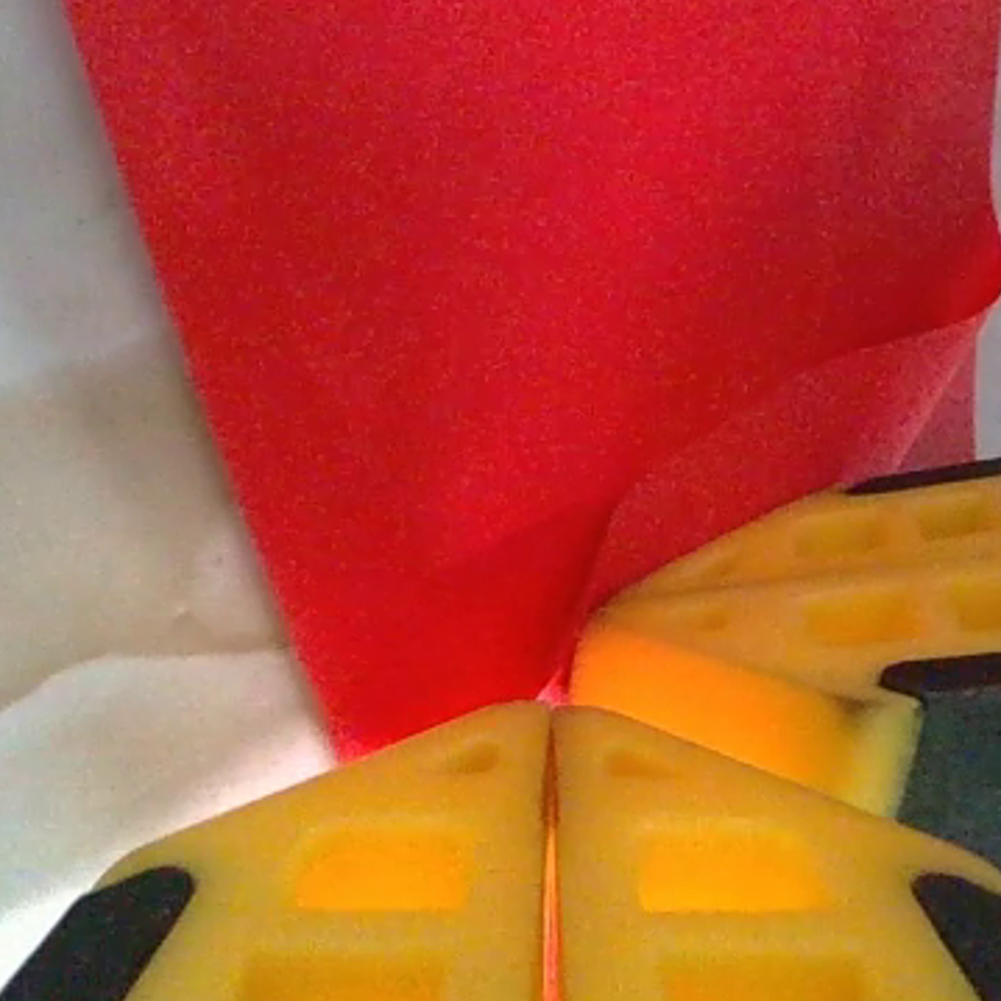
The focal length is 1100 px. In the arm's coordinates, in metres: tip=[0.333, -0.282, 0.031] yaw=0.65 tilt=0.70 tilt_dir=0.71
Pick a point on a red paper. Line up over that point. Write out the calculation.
Red paper: pixel (536, 29)
Spot straight below the gripper: (461, 675)
Gap right in the picture ≈ 0.009 m
Gap up in the picture ≈ 0.058 m
Picture right, in the arm's axes = (cos(yaw), sin(yaw)) = (cos(0.65), sin(0.65)) = (0.796, 0.605)
Picture up, in the arm's axes = (-sin(yaw), cos(yaw)) = (-0.605, 0.796)
Move = gap right · picture right + gap up · picture up = 0.009 · (0.796, 0.605) + 0.058 · (-0.605, 0.796) = (-0.028, 0.052) m
Goal = tip + move = (0.333, -0.282) + (-0.028, 0.052) = (0.305, -0.230) m
Distance to move = √((-0.028)² + 0.052²) = 0.059 m
Lined up before the move (within 0.02 m)? 0.059 ≥ 0.02, so no
